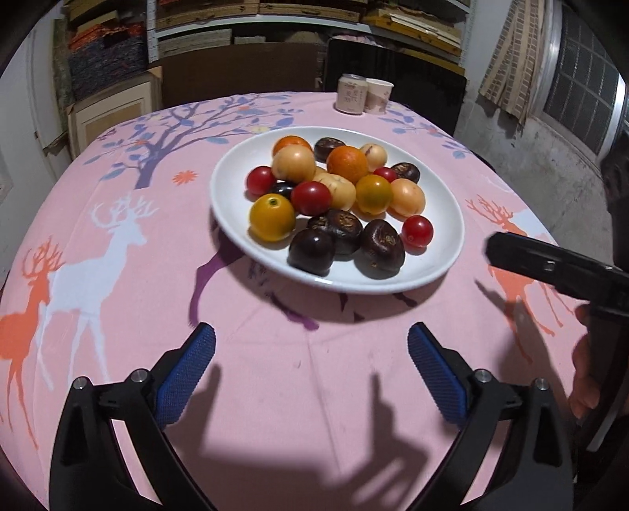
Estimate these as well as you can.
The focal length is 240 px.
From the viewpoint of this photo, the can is 41.2 cm away.
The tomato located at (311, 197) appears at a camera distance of 17.9 cm.
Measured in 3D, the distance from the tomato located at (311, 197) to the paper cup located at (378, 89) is 44.8 cm.
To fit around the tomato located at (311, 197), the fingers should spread 3.2 cm.
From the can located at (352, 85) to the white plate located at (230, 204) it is 41.5 cm.
